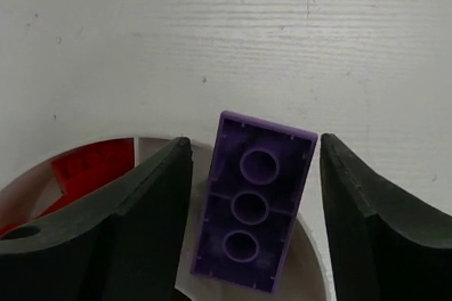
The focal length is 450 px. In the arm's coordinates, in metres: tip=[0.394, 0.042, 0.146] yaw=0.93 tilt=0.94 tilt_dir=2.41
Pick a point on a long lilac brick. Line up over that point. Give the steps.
Long lilac brick: at (260, 163)
Going straight down, the gripper lands at: (255, 145)
Gap right in the picture ≈ 0.001 m
Gap up in the picture ≈ -0.005 m
Picture right, in the arm's axes = (cos(yaw), sin(yaw)) = (cos(0.93), sin(0.93)) = (0.598, 0.802)
Picture up, in the arm's axes = (-sin(yaw), cos(yaw)) = (-0.802, 0.598)
Move = gap right × picture right + gap up × picture up = 0.001 × (0.598, 0.802) + (-0.005) × (-0.802, 0.598) = (0.005, -0.002) m
Target = tip + move = (0.394, 0.042) + (0.005, -0.002) = (0.399, 0.040) m
Distance to move = √(0.005² + (-0.002)²) = 0.005 m
Lined up to begin with (within 0.02 m)? 0.005 < 0.02, so yes
